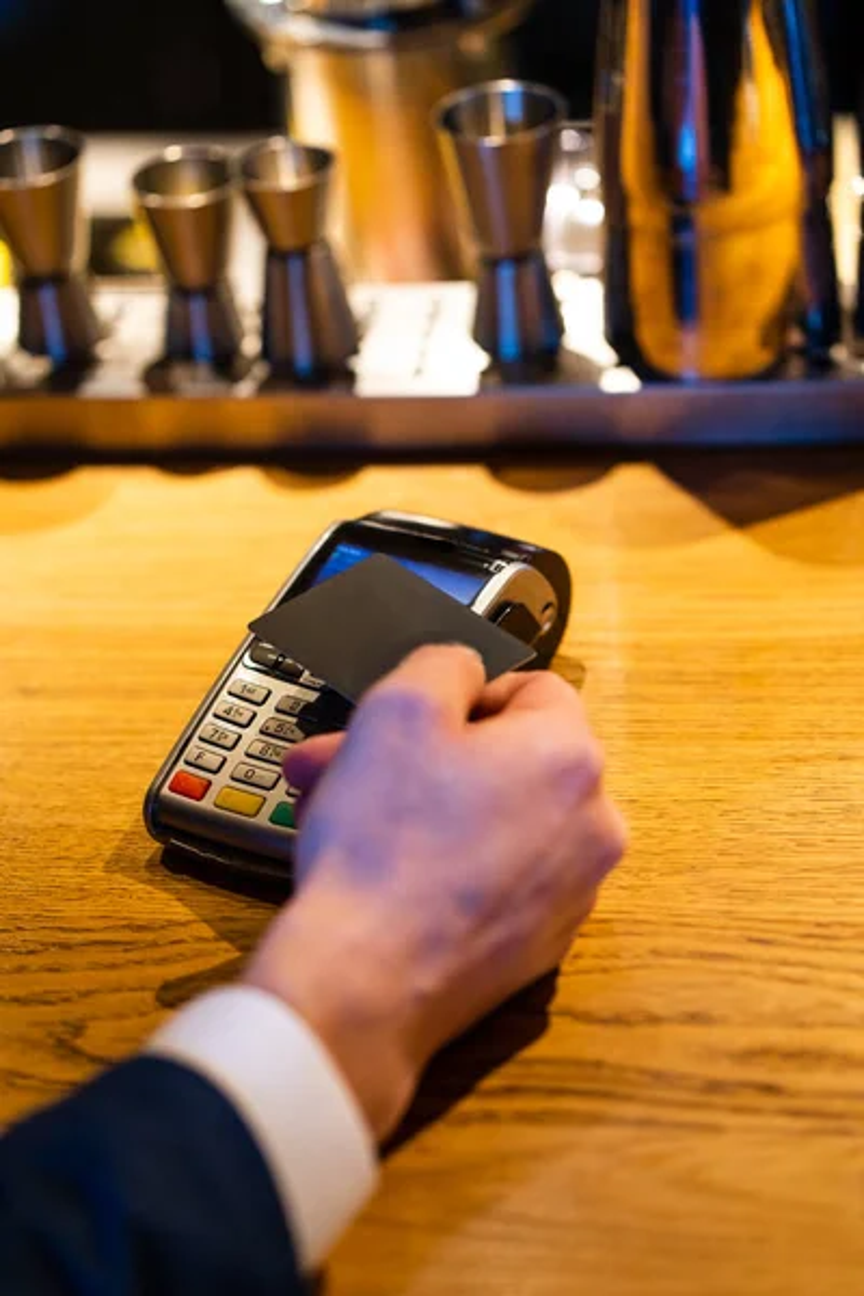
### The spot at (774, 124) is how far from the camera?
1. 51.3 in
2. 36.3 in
2

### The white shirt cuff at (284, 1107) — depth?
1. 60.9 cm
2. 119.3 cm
1

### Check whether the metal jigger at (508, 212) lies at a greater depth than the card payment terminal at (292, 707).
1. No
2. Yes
2

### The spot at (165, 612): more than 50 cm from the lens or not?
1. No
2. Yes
2

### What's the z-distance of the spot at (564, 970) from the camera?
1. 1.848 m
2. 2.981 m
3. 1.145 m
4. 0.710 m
4

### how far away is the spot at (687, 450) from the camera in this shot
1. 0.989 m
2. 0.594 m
1

